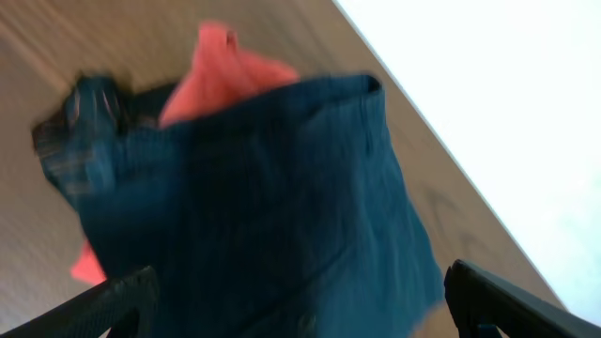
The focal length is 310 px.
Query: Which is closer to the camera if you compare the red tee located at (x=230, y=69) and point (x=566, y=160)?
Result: That would be the red tee located at (x=230, y=69).
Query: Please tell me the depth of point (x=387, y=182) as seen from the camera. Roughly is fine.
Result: Close to 26 centimeters.
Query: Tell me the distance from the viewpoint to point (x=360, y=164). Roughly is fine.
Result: 24 centimeters.
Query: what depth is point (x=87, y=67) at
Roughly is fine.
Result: 24 centimeters or so.
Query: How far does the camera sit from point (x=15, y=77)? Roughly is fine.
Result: 21 centimeters.
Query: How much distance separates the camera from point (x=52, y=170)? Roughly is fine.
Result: Approximately 20 centimeters.
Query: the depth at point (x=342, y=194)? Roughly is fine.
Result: 23 centimeters, roughly.
